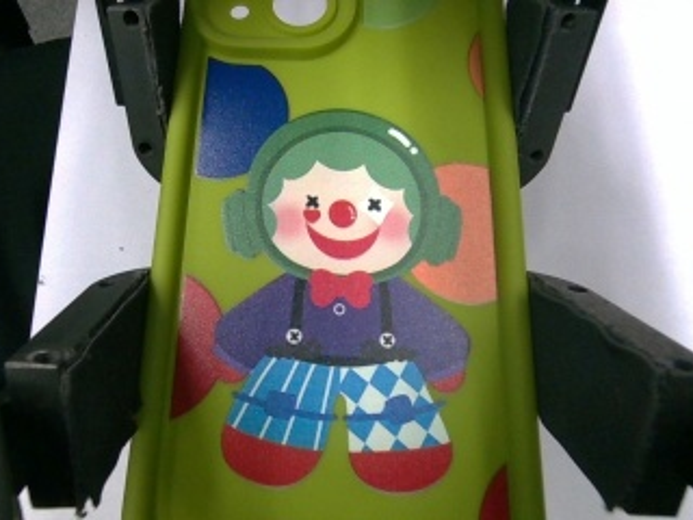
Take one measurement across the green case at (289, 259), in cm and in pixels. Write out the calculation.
Physical span ≈ 6.2 cm
Endpoints: (154, 259), (522, 259)
Span in pixels = 522 − 154 = 368 px
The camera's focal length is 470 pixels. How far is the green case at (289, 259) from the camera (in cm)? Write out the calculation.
Depth = focal length × physical span / span in pixels = 470 × 6.2 / 368 = 7.9 cm
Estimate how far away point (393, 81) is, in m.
0.089
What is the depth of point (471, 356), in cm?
7.7
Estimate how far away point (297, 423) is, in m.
0.074
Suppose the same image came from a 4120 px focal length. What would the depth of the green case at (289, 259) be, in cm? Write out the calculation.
Depth = focal length × physical span / span in pixels = 4120 × 6.2 / 368 = 69.4 cm
